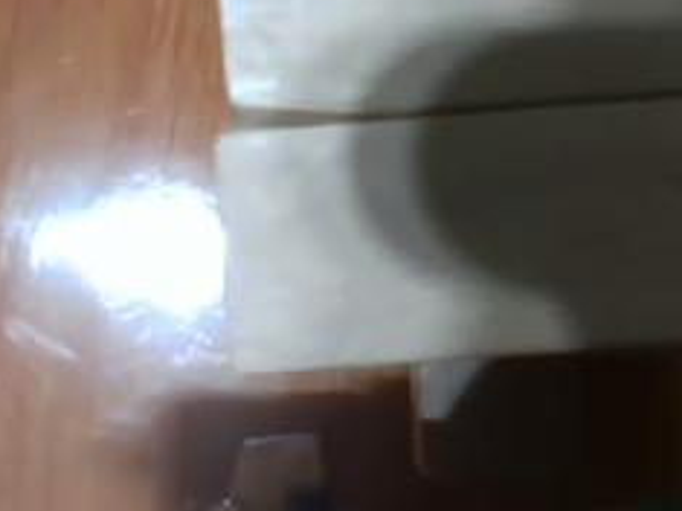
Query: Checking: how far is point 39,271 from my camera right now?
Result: 24.4 centimetres
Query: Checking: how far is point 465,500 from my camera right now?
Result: 24.7 centimetres
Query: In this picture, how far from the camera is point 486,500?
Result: 24.7 centimetres
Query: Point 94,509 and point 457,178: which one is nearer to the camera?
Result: point 457,178
